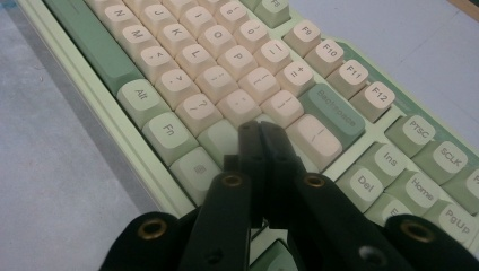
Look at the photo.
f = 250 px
Whats the length of the green Backspace key
0.036 m
How far does the camera sit from the green Backspace key?
0.127 m
